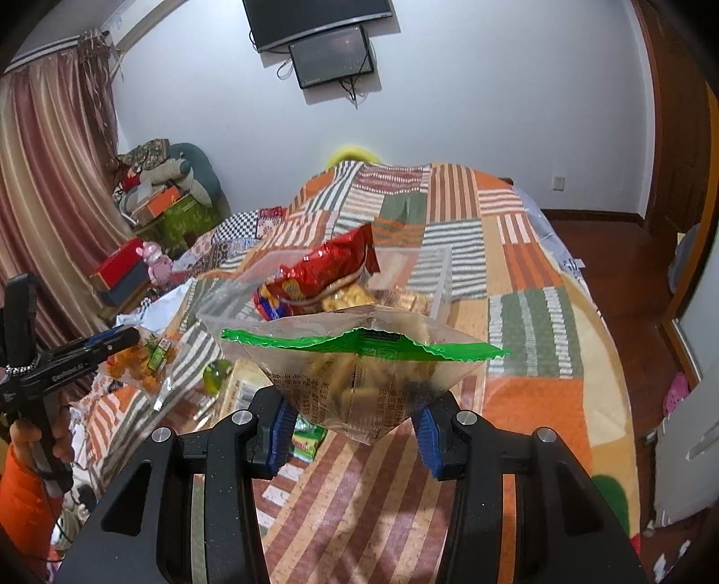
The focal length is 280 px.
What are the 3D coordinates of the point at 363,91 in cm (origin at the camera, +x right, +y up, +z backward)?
(6.1, 107.7, -115.9)

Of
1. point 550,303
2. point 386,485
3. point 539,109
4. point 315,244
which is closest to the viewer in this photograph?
point 386,485

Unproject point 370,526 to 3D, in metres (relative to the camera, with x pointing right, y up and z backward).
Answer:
(0.013, -0.155, -0.142)

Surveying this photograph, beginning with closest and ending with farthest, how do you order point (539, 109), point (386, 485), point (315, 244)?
point (386, 485)
point (315, 244)
point (539, 109)

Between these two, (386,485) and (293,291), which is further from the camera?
(293,291)

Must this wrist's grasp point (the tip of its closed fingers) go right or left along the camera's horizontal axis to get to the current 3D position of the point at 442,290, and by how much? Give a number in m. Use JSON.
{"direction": "right", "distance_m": 0.077}

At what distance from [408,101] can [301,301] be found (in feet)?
4.601

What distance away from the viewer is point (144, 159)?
1.346 m

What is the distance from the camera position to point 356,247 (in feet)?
0.879

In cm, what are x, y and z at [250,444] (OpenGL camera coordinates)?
(-2.9, -4.2, -6.9)

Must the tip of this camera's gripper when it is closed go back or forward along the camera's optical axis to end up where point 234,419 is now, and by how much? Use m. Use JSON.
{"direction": "back", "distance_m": 0.055}

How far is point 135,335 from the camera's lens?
213mm

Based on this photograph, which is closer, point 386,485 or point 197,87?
point 386,485

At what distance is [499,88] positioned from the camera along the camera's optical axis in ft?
3.242

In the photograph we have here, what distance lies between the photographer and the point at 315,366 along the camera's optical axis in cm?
7.7

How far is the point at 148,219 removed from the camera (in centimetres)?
125.5

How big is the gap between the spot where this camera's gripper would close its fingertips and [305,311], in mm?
161

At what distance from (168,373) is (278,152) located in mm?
1563

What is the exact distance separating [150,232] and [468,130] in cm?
193.9

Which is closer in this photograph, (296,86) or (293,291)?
(293,291)

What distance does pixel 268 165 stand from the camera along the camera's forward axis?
1.520 m

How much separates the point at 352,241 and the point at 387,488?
21.6 centimetres

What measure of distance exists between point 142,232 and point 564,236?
8.455ft

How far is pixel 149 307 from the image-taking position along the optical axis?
765 millimetres

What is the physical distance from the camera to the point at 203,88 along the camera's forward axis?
1168mm

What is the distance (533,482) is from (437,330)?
2.20 inches

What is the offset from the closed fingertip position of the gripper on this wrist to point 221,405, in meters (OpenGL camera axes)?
(-0.102, -0.047, -0.059)
